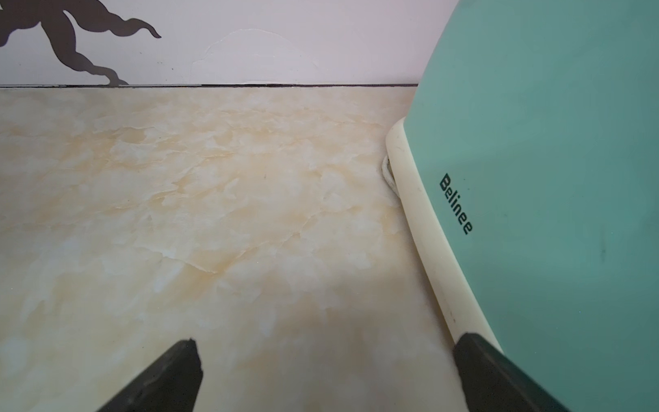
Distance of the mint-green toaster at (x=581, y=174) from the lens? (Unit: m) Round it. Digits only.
0.12
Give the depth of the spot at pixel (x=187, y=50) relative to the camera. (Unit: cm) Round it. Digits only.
41
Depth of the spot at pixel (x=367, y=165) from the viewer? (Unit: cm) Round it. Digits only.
31
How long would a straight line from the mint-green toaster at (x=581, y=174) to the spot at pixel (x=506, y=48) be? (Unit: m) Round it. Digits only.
0.08
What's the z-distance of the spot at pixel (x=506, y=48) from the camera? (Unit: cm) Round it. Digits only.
16
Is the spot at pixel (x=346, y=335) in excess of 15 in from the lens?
No.
